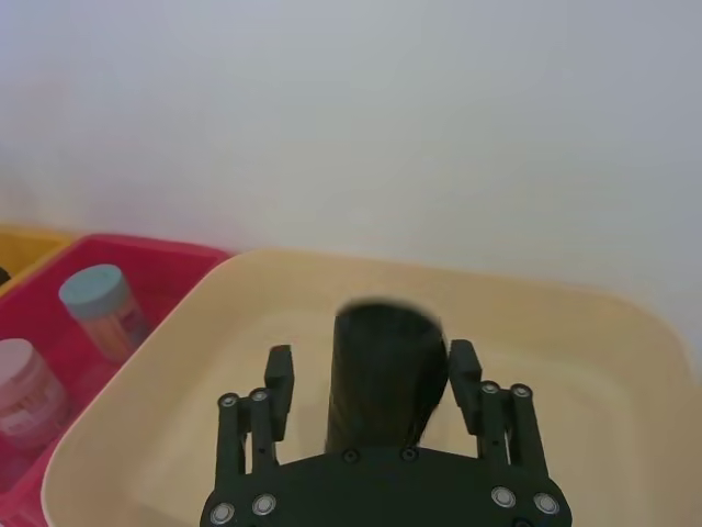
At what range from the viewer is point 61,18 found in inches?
13.10

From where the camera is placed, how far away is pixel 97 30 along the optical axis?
0.330 metres

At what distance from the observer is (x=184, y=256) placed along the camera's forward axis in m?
0.413

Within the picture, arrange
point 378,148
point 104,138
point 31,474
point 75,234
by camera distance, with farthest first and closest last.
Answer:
point 75,234 → point 104,138 → point 378,148 → point 31,474

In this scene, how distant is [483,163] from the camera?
0.306 meters

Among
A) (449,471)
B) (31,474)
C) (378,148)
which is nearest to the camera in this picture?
(449,471)

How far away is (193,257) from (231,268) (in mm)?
48

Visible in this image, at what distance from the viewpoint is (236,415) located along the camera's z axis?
14.1 cm

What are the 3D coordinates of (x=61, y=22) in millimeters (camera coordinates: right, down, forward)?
(-226, -188, 335)

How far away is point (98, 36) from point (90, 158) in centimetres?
12.3

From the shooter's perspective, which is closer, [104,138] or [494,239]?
[494,239]

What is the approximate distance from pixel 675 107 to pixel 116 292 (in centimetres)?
41.9

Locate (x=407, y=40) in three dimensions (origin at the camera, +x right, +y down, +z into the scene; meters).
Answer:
(0.036, -0.141, 0.272)

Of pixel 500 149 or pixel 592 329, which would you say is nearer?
pixel 500 149

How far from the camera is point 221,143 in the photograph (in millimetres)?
360

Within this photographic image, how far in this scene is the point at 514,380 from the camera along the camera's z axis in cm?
35.8

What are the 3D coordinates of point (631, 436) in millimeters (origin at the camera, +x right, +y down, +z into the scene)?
(202, 125, 309)

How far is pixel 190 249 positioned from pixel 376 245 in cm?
18.3

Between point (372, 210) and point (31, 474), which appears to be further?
point (372, 210)

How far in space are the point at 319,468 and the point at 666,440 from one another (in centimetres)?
27.5

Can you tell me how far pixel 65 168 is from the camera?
0.431 meters

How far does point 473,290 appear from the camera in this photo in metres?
0.354
